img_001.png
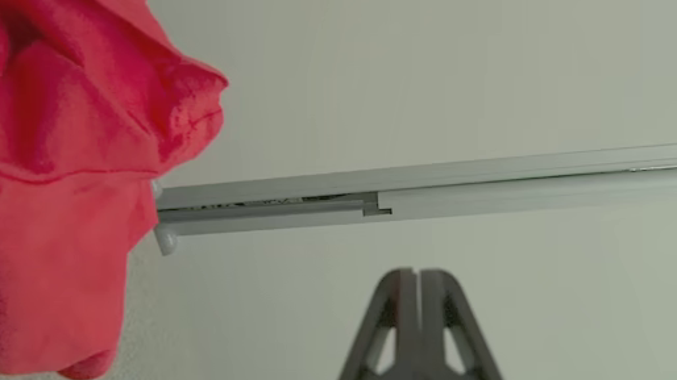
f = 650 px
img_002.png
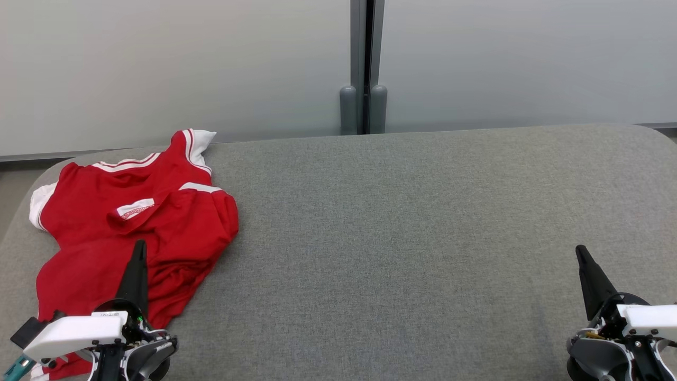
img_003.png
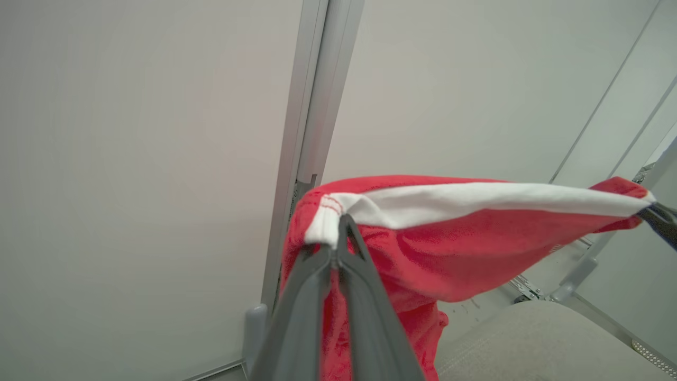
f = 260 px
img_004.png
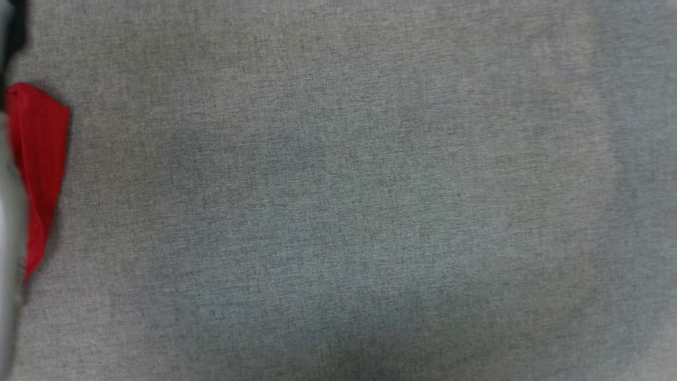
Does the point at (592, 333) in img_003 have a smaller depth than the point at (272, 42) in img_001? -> yes
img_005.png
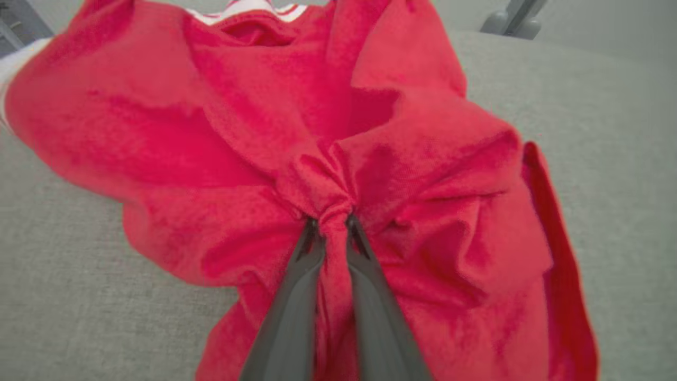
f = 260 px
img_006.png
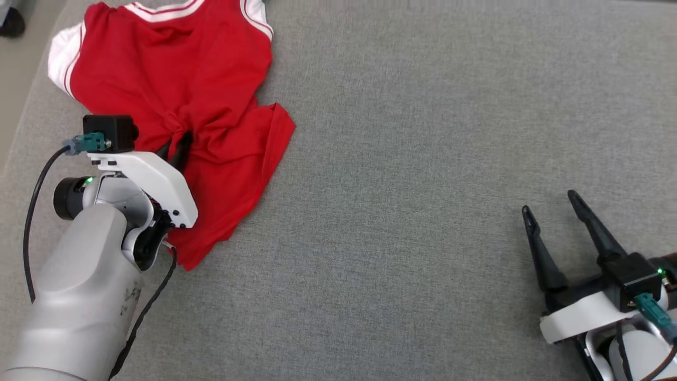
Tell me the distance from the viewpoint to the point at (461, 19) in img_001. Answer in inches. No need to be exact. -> about 27 inches
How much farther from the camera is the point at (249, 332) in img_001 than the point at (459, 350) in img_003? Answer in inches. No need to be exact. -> 21 inches
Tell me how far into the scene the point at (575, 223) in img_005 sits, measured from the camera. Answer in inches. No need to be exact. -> about 6 inches
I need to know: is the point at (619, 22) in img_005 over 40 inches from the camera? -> no
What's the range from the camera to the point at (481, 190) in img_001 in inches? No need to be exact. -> about 30 inches
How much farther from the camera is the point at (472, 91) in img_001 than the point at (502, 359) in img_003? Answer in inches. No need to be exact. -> 15 inches
